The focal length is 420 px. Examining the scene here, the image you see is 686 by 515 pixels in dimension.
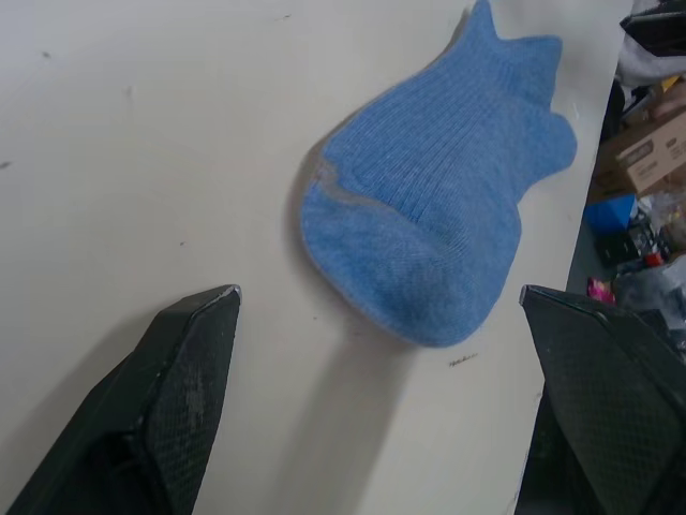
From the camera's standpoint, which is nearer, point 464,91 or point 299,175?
point 299,175

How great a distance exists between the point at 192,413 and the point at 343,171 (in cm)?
8.3

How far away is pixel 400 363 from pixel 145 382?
0.273 ft

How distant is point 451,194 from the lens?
0.502ft

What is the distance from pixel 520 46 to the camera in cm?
24.1

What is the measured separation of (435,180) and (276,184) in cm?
6.1

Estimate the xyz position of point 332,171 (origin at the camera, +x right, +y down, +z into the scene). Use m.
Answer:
(-0.003, -0.026, 0.128)

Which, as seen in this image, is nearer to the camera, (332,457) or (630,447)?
(630,447)

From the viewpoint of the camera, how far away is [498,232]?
16.7 centimetres

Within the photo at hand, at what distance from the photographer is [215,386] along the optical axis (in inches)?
3.28

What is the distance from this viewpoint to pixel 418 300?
12.7 cm

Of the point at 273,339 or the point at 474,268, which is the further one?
the point at 474,268

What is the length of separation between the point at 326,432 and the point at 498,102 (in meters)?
0.178

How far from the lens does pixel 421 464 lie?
0.126m

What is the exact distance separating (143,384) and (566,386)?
3.02 inches

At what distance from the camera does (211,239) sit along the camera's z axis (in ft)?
0.350

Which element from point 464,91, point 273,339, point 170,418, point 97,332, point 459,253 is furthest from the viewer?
point 464,91

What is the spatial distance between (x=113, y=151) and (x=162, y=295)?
0.037m

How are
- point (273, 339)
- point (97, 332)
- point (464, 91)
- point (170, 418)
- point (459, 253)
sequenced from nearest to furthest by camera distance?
point (170, 418) < point (97, 332) < point (273, 339) < point (459, 253) < point (464, 91)

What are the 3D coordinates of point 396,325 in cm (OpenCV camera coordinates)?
(1.6, 2.0, 12.5)

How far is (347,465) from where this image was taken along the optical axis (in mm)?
112

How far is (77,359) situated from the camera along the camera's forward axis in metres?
0.084

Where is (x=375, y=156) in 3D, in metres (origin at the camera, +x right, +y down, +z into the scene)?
(0.011, -0.033, 0.139)
